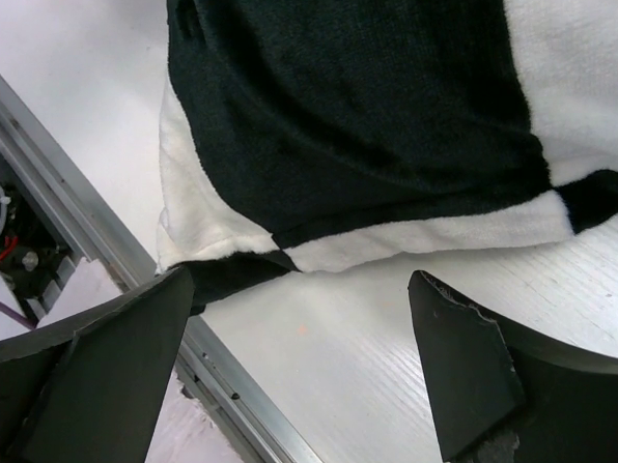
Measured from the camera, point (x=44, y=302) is 0.400 m away.
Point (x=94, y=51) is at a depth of 0.407 m.
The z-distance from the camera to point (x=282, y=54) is 0.146 m.
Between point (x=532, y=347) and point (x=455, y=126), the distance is 0.091 m.
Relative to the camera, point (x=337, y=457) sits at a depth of 0.250 m.
